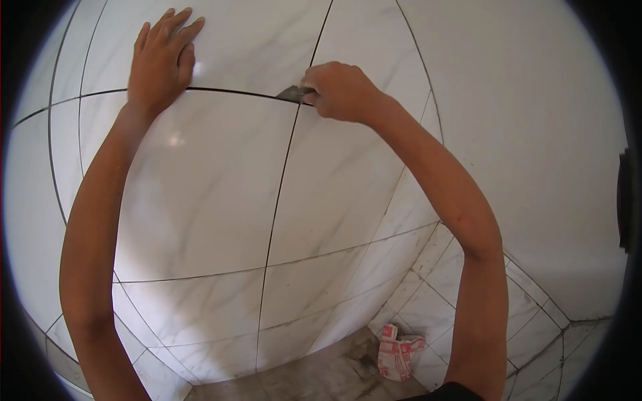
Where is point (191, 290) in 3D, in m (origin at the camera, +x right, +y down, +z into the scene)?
(-0.317, 0.221, 0.405)

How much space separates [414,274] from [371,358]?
831mm

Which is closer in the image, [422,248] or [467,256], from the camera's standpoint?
[467,256]

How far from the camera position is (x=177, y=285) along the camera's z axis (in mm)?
372

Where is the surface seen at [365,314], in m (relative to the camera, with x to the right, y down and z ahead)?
(0.343, 0.834, 1.340)

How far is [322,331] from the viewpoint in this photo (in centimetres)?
104.3

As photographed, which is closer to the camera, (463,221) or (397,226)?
(463,221)

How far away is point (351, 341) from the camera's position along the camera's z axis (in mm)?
1461

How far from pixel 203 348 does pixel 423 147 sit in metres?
0.951

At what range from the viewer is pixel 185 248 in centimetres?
34.6

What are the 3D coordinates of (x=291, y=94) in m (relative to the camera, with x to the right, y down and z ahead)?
(-0.044, -0.167, 0.291)

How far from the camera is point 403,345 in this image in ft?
3.640

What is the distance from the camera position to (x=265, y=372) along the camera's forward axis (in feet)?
3.317

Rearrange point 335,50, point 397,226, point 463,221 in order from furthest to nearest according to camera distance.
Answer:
point 397,226 → point 335,50 → point 463,221

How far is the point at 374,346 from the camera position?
1.442m

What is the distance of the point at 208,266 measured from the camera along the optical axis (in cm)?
40.3

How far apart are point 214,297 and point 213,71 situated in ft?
1.715

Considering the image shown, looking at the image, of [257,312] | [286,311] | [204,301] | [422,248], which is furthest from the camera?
[422,248]

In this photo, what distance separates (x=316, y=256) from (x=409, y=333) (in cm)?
118.2

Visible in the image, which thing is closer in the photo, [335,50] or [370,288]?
[335,50]

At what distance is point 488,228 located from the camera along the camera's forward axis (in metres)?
0.204

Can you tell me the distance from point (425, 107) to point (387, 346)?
1.576 meters

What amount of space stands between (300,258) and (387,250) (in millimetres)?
481
